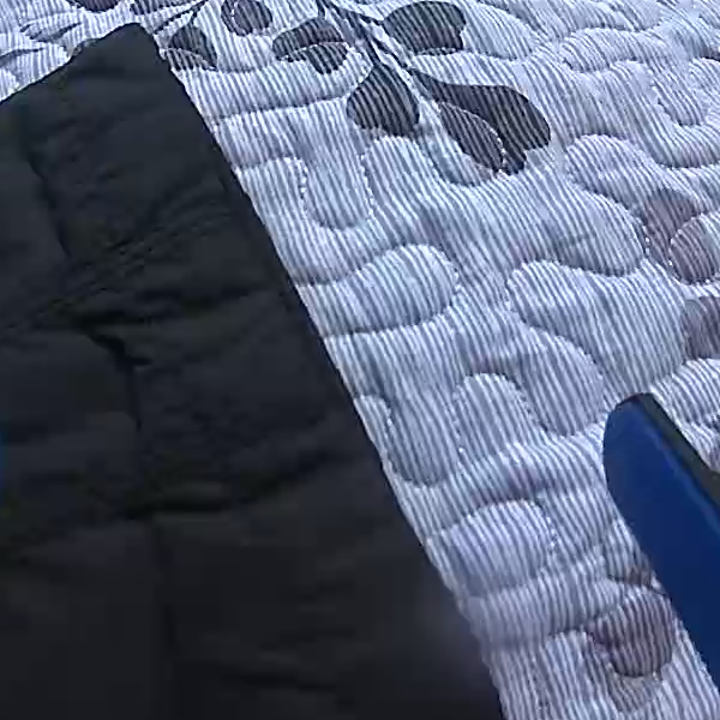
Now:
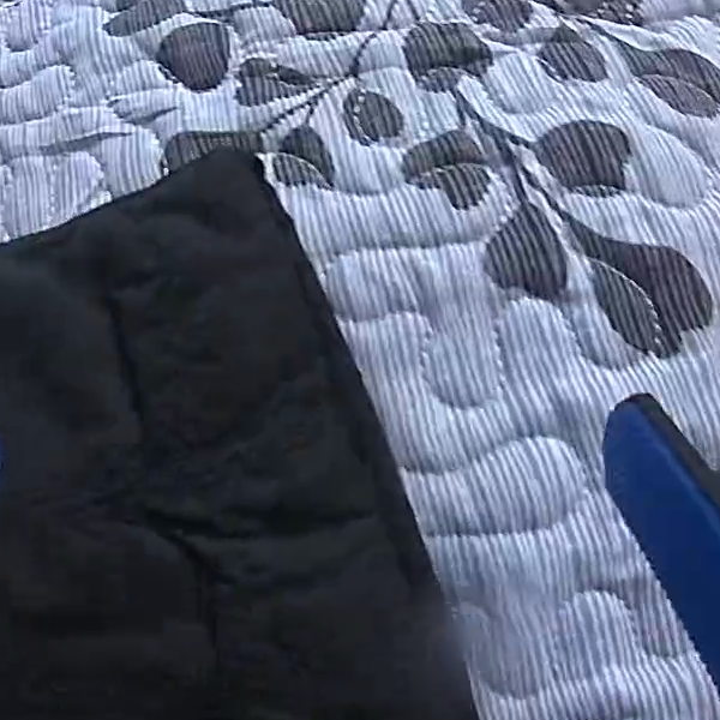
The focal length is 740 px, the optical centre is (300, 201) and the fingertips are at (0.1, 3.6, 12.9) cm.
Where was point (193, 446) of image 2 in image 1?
[109, 249]
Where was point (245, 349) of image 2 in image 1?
[150, 163]
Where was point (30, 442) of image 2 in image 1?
out of view
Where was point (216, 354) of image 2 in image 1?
[125, 171]
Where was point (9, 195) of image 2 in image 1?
out of view
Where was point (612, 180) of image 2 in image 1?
[451, 43]
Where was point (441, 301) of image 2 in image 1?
[313, 145]
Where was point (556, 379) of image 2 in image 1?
[418, 195]
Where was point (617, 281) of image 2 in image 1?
[463, 116]
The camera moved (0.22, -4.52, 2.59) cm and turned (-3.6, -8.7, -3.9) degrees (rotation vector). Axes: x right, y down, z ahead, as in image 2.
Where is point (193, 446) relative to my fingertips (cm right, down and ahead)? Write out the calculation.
Same point in image 1: (109, 249)
Lens distortion: small
Without the rotation = (109, 249) rotated by (3.6, 8.7, 3.9) degrees = (224, 193)
Disparity in y = 193 − 446 = -253 px
Pixels from centre = 193 − 201 = -8 px
Depth = (focal length × move down − pixels from centre × move ahead) ÷ disparity = (740 × (-4.52) − (-8) × 2.59) ÷ (-253) = (-3344.8 − (-20.72)) ÷ (-253) = -3324.08 ÷ (-253) = 13.1 cm
Right of the camera ≈ -2.0 cm
Down from the camera ≈ 4.6 cm
Offset = (right, down, depth) − fingertips = (-2.0, 4.6, 13.1) − (0.1, 3.6, 12.9) = (-2.1, 1.0, 0.2) cm
Would closing now pinch that exact spot? maybe
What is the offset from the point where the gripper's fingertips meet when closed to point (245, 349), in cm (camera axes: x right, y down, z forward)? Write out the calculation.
Same point in image 1: (150, 163)
Lens distortion: small
Without the rotation = (150, 163) rotated by (3.6, 8.7, 3.9) degrees = (268, 111)
Disparity in y = 111 − 349 = -238 px
Pixels from centre = 111 − 201 = -90 px
Depth = (focal length × move down − pixels from centre × move ahead) ÷ disparity = (740 × (-4.52) − (-90) × 2.59) ÷ (-238) = (-3344.8 − (-233.1)) ÷ (-238) = -3111.7 ÷ (-238) = 13.1 cm
Right of the camera = (x − centre x) × depth ÷ focal length = (245 − 300) × 13.1 ÷ 740 = -1.0 cm
Down from the camera = (y − centre y) × depth ÷ focal length = (349 − 201) × 13.1 ÷ 740 = 2.6 cm
Offset = (right, down, depth) − fingertips = (-1.0, 2.6, 13.1) − (0.1, 3.6, 12.9) = (-1.1, -1.0, 0.2) cm
Would closing now pinch that exact spot? yes
